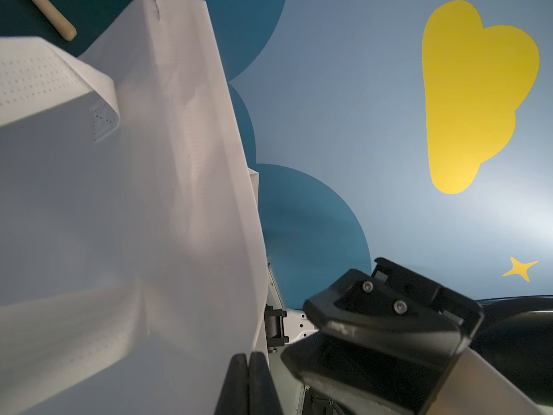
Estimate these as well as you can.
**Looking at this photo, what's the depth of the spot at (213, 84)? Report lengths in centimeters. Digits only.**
11.8

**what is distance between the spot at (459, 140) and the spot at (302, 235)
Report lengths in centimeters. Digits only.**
41.7

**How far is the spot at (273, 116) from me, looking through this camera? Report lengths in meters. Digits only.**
0.613

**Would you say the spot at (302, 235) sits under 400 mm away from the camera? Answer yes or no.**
No

